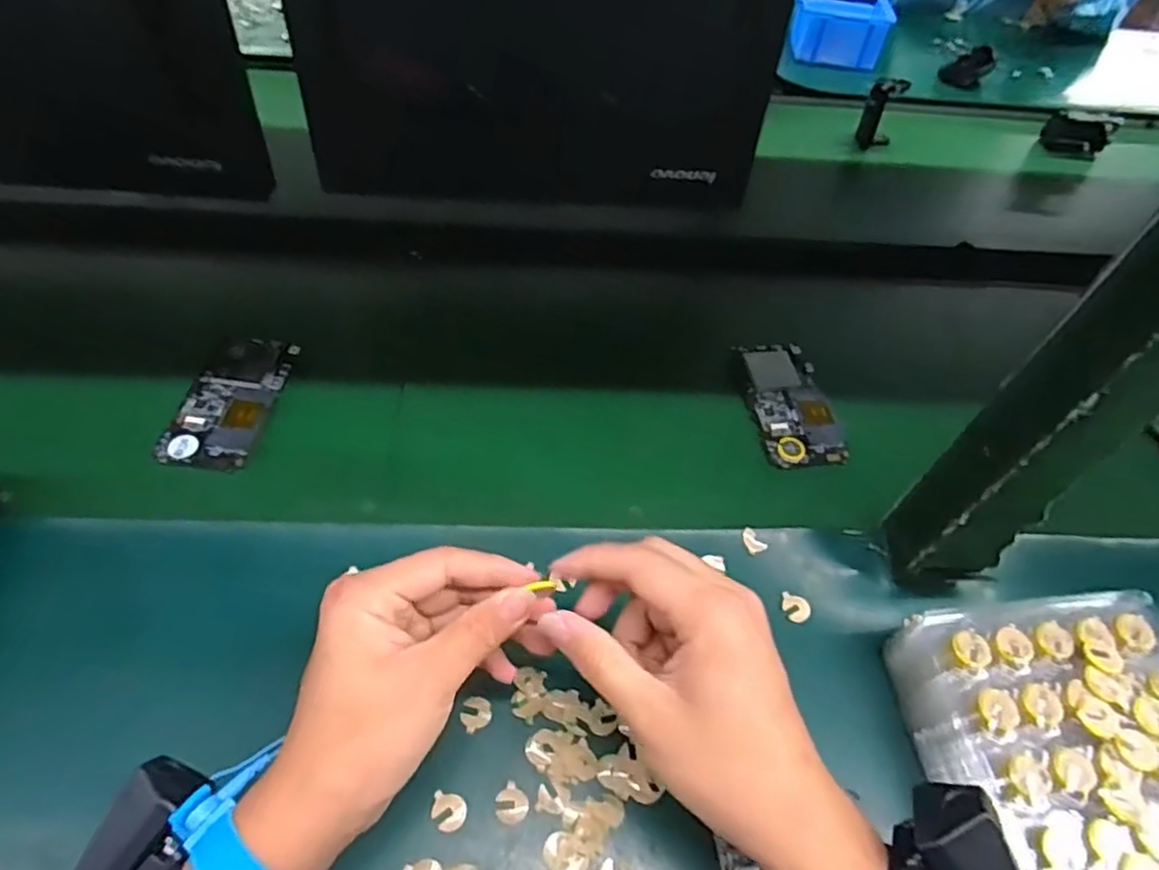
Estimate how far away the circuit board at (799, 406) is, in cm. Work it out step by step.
Edge pixels: (768, 345), (813, 466)
Real size ~ 10.5 cm
Size in pixels = sqrt((813 - 768)**2 + (466 - 345)**2) = 129 px
Focal length ~ 680 px
Distance from the camera = focal length * real size / size in pixels = 680 * 10.5 / 129 = 55.3 cm
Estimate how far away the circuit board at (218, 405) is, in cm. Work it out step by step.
Edge pixels: (269, 339), (192, 467)
Real size ~ 11.3 cm
Size in pixels = sqrt((269 - 192)**2 + (467 - 339)**2) = 149 px
Distance from the camera = focal length * real size / size in pixels = 680 * 11.3 / 149 = 51.6 cm
